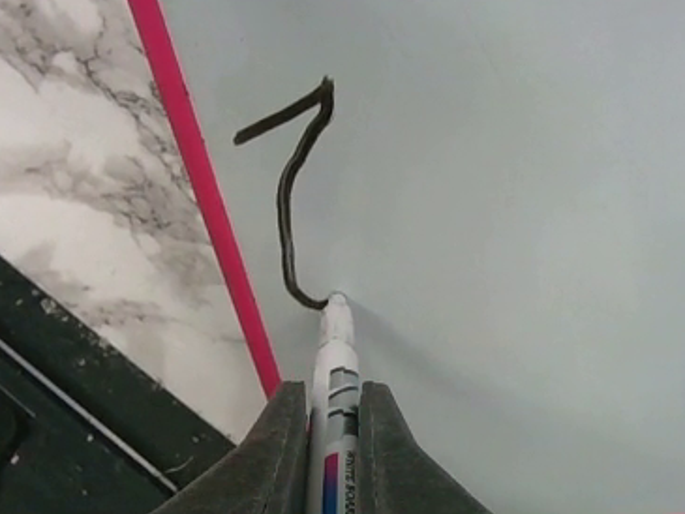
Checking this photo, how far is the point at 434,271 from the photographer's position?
0.18m

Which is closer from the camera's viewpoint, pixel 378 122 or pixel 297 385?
pixel 297 385

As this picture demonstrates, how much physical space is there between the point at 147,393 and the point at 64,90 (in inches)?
5.89

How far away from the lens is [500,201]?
17.2 cm

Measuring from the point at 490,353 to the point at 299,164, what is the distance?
7.3cm

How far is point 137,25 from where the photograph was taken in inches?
6.10

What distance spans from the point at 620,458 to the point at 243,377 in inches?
5.87

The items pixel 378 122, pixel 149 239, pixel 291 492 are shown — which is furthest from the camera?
pixel 149 239

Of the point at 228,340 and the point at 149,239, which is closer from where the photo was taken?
the point at 228,340

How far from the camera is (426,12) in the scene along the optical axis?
150mm

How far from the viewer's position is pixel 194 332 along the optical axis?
1.010ft

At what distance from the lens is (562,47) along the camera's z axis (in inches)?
5.97

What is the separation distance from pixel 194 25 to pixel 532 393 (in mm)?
129

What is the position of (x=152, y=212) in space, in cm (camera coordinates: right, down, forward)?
(-8.3, -1.9, 32.8)

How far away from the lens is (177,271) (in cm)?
31.8

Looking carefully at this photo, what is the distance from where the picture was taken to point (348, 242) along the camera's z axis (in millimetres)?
181

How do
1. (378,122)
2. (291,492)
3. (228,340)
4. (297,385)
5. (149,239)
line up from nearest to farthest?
(291,492) < (297,385) < (378,122) < (228,340) < (149,239)

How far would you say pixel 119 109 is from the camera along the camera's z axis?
13.62 inches

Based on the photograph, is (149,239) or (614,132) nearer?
(614,132)

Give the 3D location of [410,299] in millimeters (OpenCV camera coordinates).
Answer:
(17, 11, 189)

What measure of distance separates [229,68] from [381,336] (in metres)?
0.08

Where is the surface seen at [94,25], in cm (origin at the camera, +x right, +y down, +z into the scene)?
(-11.8, -11.0, 36.1)

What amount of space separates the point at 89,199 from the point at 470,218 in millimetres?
216
